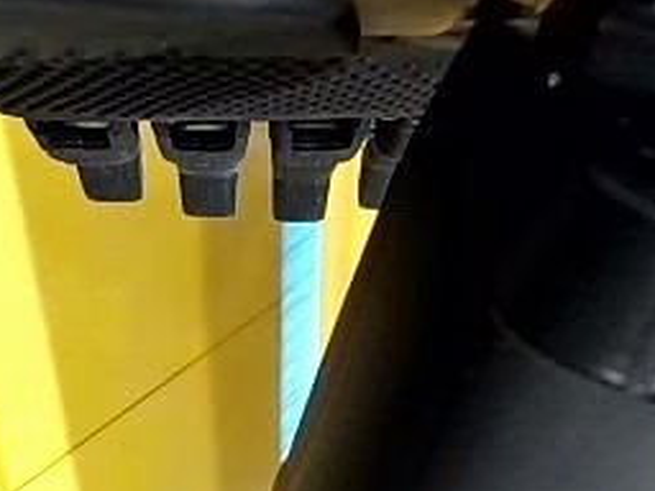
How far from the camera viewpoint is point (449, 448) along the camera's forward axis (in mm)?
64

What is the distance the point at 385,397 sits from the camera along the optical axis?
0.067 meters

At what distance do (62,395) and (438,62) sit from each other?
71.1 centimetres

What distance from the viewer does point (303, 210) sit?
0.640 ft

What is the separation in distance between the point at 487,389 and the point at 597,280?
0.039 ft

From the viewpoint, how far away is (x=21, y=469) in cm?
71.5

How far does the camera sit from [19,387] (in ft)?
2.219

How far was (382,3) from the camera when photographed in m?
0.061

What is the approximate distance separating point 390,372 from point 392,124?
3.40 inches

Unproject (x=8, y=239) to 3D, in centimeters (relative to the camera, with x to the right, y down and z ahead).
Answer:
(-25.8, -0.5, 61.0)

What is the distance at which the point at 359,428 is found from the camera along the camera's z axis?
0.070 meters

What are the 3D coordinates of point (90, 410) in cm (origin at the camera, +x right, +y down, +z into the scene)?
(-24.2, 16.9, 77.1)

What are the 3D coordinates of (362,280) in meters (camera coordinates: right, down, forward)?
(0.003, 0.003, 0.073)

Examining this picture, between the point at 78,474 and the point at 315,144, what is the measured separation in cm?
71.9

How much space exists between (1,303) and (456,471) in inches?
24.82

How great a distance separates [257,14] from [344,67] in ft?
0.101

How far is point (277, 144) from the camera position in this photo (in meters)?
0.159

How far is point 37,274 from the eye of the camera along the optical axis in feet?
2.124
